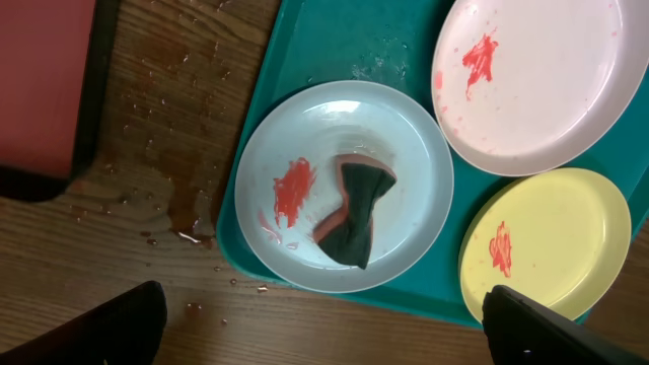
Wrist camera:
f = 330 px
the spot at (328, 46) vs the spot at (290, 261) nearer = spot at (328, 46)
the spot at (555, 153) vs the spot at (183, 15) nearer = spot at (183, 15)
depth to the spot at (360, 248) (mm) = 283
